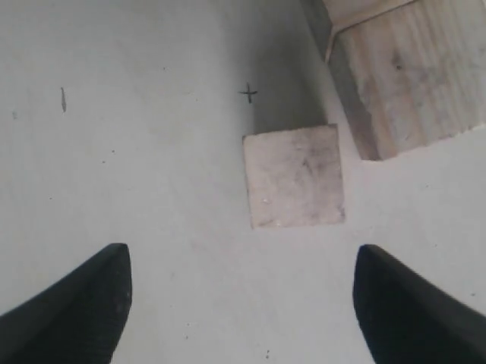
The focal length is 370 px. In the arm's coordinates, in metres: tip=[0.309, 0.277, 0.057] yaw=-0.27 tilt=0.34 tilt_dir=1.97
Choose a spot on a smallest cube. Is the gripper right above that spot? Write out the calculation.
Smallest cube: at (294, 174)
Spot straight below the gripper: (257, 236)
Offset right in the picture ≈ 0.014 m
Offset up in the picture ≈ 0.026 m
Picture right, in the arm's axes = (cos(yaw), sin(yaw)) = (cos(-0.27), sin(-0.27)) = (0.964, -0.267)
Picture up, in the arm's axes = (-sin(yaw), cos(yaw)) = (0.267, 0.964)
Move = offset right × picture right + offset up × picture up = 0.014 × (0.964, -0.267) + 0.026 × (0.267, 0.964) = (0.020, 0.021) m
Target = tip + move = (0.309, 0.277) + (0.020, 0.021) = (0.329, 0.298) m
Length of the move = √(0.020² + 0.021²) = 0.029 m
Lined up (within 0.02 m)? 0.029 ≥ 0.02, so no
